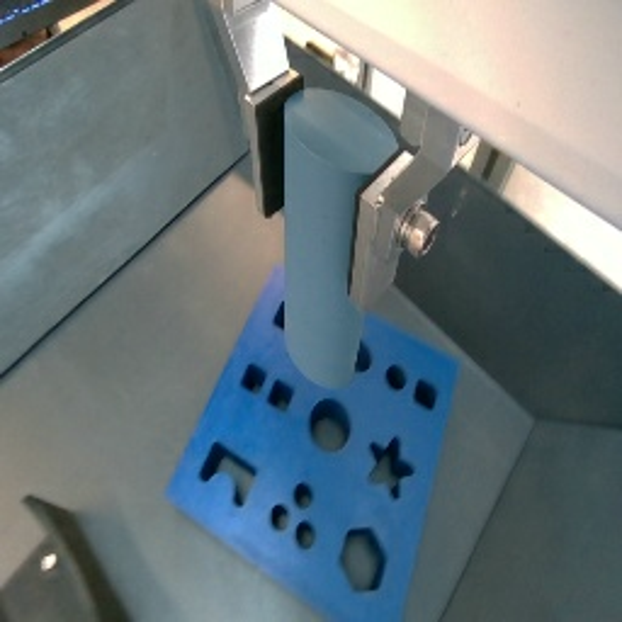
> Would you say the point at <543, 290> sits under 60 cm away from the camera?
Yes
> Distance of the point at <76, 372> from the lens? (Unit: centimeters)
46.1 cm
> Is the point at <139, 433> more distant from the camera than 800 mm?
No
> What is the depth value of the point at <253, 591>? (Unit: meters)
0.375 m
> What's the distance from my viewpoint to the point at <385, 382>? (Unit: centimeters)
40.5 cm
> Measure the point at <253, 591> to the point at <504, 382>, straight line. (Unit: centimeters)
33.2 cm
